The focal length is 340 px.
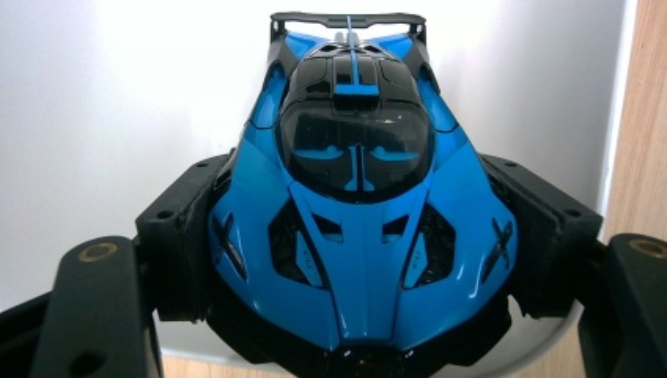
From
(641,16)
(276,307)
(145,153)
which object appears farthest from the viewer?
(145,153)

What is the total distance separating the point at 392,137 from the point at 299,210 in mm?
28

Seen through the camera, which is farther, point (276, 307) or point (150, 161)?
point (150, 161)

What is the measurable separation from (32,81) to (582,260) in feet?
1.183

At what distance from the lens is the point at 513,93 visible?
214 mm

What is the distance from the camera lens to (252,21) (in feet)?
0.760

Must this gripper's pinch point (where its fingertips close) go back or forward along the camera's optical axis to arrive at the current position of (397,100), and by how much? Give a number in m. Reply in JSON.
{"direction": "back", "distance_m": 0.020}

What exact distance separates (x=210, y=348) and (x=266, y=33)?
23.6 cm

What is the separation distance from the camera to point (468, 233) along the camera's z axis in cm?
7.7

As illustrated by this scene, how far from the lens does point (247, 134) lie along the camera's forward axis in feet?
0.299

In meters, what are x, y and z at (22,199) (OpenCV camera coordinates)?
(-0.254, 0.008, 0.277)

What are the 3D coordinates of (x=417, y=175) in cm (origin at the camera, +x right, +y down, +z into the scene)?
(2.0, -0.3, 8.1)

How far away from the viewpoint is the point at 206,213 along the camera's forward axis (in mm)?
82

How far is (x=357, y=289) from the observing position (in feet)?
0.227

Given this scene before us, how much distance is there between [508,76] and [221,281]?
0.701 ft

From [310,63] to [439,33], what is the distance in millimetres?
155

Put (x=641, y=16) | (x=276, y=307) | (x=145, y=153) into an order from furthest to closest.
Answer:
(x=145, y=153) → (x=641, y=16) → (x=276, y=307)

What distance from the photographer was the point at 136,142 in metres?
0.255

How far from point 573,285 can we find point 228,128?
0.219m

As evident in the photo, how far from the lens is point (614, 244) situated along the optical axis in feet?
0.226

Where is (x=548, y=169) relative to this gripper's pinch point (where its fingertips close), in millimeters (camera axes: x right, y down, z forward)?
(132, -8, 108)

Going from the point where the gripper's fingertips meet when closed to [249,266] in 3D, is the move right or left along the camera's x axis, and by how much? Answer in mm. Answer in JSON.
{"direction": "left", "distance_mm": 23}

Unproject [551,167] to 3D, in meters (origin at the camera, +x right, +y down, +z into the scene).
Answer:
(0.138, -0.014, 0.215)

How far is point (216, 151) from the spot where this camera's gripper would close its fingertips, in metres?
0.164

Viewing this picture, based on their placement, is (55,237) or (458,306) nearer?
(458,306)

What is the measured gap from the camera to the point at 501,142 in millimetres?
218

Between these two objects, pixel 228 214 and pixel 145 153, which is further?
pixel 145 153
